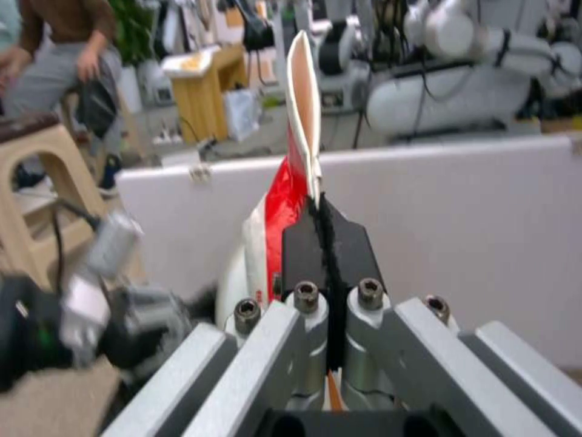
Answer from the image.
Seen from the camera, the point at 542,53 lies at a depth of 81.3 cm.
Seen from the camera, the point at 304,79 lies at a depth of 14.6 cm.
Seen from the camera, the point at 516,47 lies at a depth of 81.3 cm.
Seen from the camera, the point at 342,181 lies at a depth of 56.7 cm.
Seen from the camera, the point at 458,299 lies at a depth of 62.7 cm.
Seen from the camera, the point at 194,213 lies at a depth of 65.0 cm.
